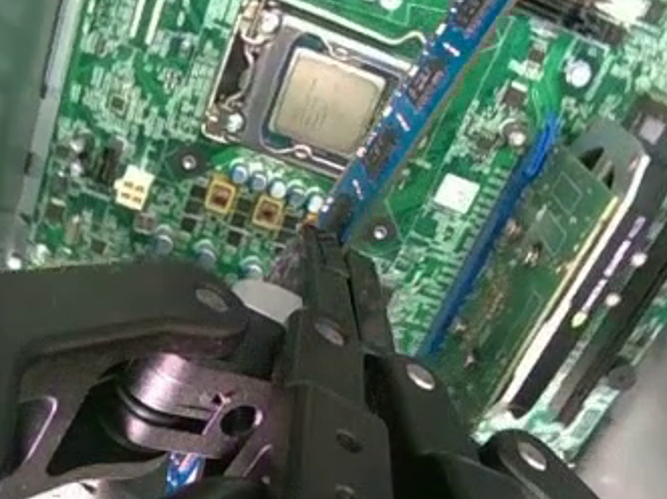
What distance is the green motherboard near <172, 37> from the camera at? Answer: 27.4 cm
I'm trying to figure out if the spot at pixel <577, 240> or the spot at pixel <339, 467> is closer to the camera. Which? Answer: The spot at pixel <339, 467>
Tell me how far into the scene the spot at pixel <337, 290> sits, measured from the camera. Answer: 14.8 cm
